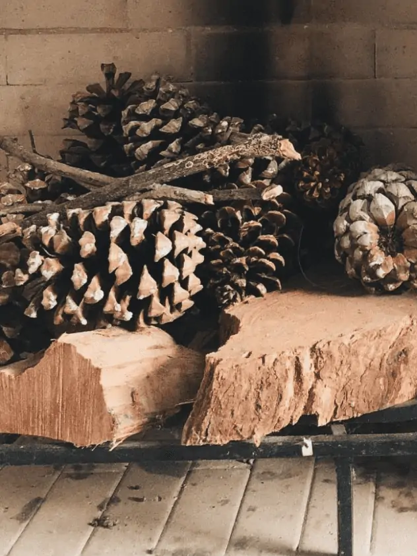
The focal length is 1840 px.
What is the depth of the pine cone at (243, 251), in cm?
202.0
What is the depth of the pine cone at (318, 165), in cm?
212.1
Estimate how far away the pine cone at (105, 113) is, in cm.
213.5
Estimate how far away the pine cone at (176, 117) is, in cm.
210.0
